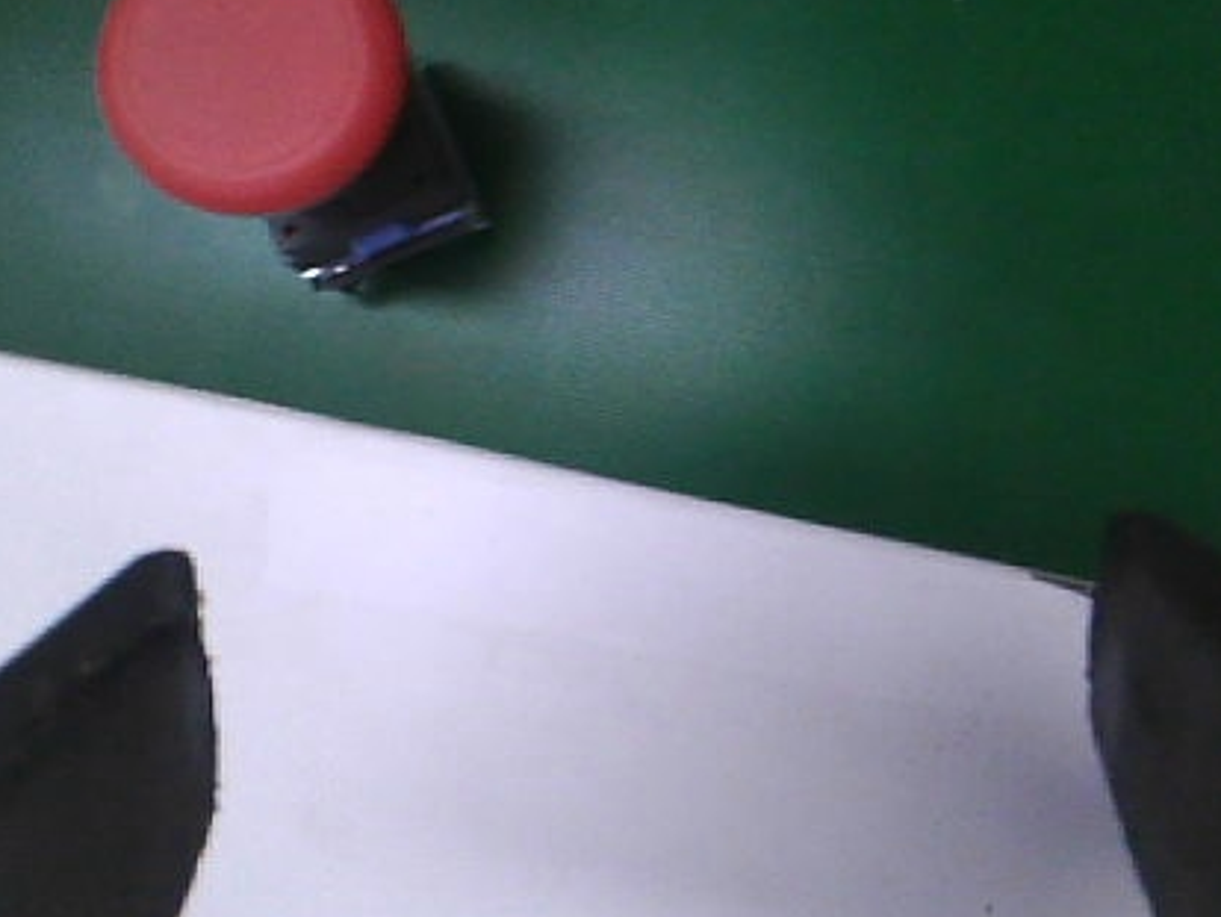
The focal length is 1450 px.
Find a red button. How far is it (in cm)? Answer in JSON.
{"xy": [249, 60], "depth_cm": 18.1}
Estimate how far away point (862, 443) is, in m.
0.241
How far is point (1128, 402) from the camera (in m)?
0.240
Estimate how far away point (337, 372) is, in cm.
24.7
